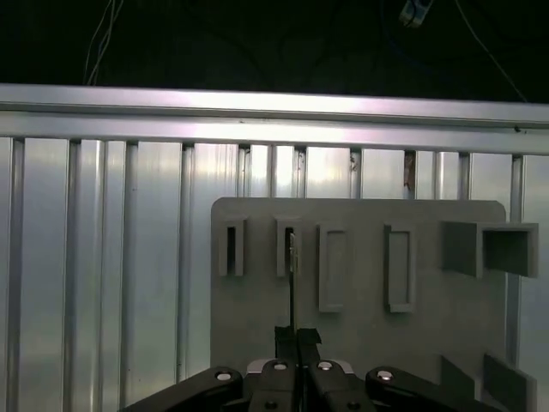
Question: How far off is the plate located at [360, 335] from whoever took this picture?
A) 0.23 m
B) 0.38 m
Answer: A)

Question: What distance separates point [37, 195] from the camera?
A) 0.13 m
B) 0.44 m
C) 0.07 m
D) 0.24 m
Answer: D)

Question: Going by depth from the camera, is point [380, 330] the nearer one relative to point [385, 65]?
A) Yes
B) No
Answer: A)

Question: Taking depth into account, what's the distance between point [380, 330] and point [385, 65]?
A) 1.04 m
B) 1.84 m
C) 5.76 m
D) 3.26 m
Answer: A)

Question: How far does the camera sit from point [87, 15]?
A) 4.98 m
B) 2.98 m
C) 1.79 m
D) 1.07 m
Answer: D)

Question: How much distance separates the camera from point [312, 23]?
A) 5.20 m
B) 1.07 m
C) 3.07 m
D) 1.81 m
Answer: B)

Question: How far do you reckon the plate located at [360, 335] is from point [312, 23]?
A) 0.18 m
B) 0.60 m
C) 0.33 m
D) 1.08 m
Answer: D)

